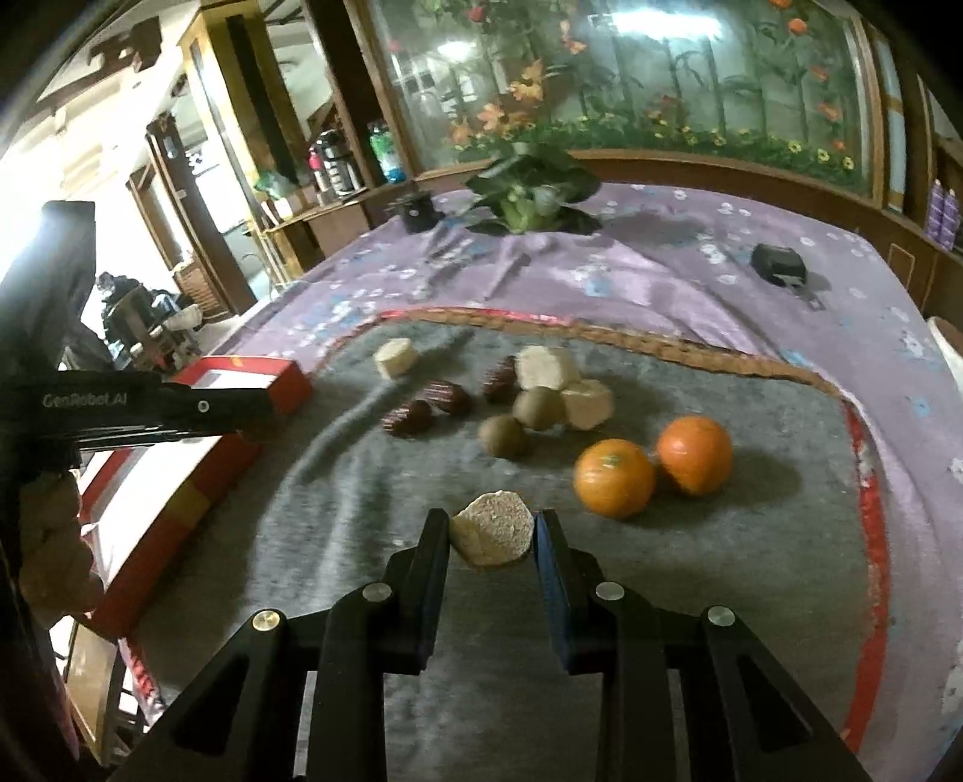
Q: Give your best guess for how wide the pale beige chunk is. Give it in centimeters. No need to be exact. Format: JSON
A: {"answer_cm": 3}
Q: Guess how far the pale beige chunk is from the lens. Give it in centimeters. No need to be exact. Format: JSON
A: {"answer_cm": 12}
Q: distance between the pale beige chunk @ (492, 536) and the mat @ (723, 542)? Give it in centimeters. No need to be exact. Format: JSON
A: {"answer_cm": 10}
